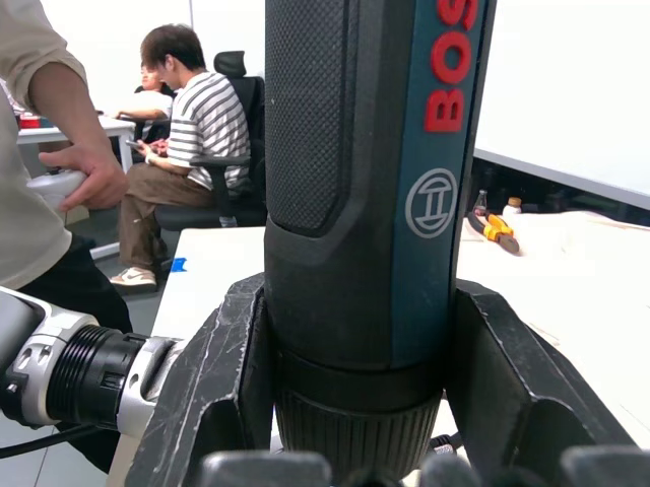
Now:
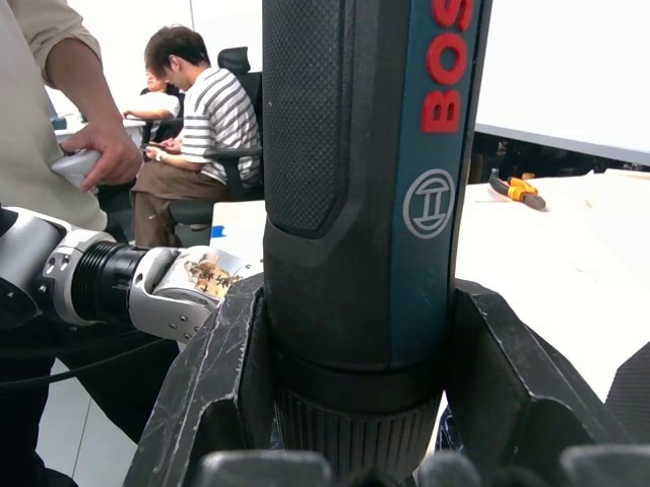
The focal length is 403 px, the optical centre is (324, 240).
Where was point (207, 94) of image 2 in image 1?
[197, 99]
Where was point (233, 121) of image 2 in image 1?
[221, 128]
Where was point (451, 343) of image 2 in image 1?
on the gripper
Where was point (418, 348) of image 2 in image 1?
on the gripper
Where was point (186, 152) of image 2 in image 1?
[172, 156]
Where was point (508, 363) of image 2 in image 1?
on the gripper
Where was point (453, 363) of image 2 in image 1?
on the gripper
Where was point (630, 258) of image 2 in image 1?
[595, 319]
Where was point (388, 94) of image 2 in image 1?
on the gripper
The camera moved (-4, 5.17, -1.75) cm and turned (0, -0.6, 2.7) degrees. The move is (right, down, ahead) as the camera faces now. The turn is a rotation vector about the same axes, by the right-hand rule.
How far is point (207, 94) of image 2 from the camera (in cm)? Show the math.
Match in image 1: (197, 99)
Lens distortion: small
Corrected for the turn = (197, 99) rotated by (0, 0.6, -2.7) degrees = (195, 105)
Disparity in x = 195 − 207 = -12 px
Pixels from centre = 195 − 324 = -129 px
Depth = (focal length × move right − pixels from centre × move ahead) / disparity = (403 × (-4) − (-129) × (-1.75)) / (-12) = (-1612 − 225.75) / (-12) = -1837.75 / (-12) = 153.1 cm
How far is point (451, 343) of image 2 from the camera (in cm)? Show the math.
Match in image 1: it moves with the camera, so can't triangulate
Depth ≈ 8.0 cm
